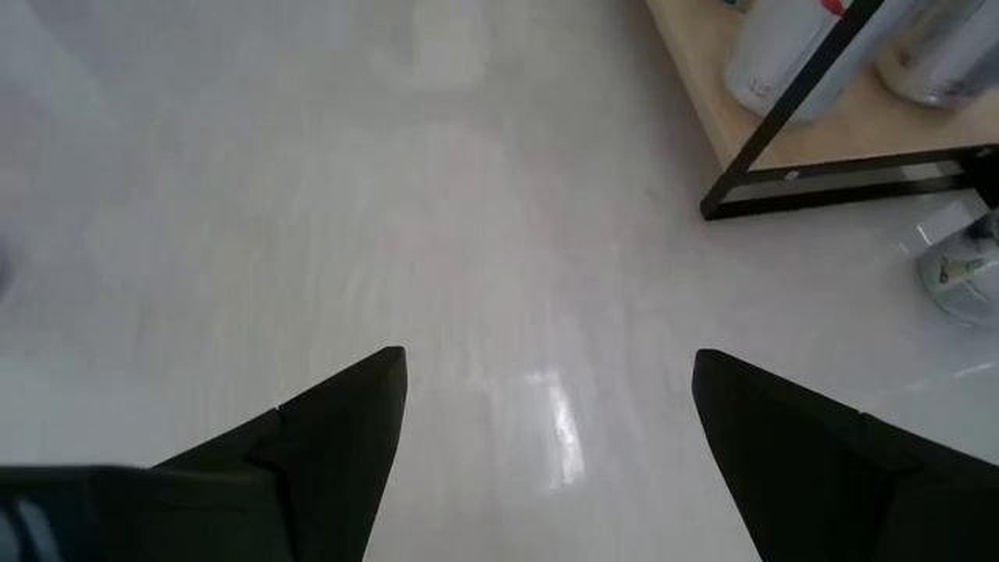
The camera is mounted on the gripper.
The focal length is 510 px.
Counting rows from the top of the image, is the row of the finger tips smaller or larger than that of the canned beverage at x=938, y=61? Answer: larger
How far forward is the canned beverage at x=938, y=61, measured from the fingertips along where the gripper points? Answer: roughly 20.5 cm
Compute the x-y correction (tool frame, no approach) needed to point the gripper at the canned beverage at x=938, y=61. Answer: right by 22.8 cm / up by 7.3 cm
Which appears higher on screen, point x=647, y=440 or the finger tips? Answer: the finger tips
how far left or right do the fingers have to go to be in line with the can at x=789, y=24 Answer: right by 12.6 cm
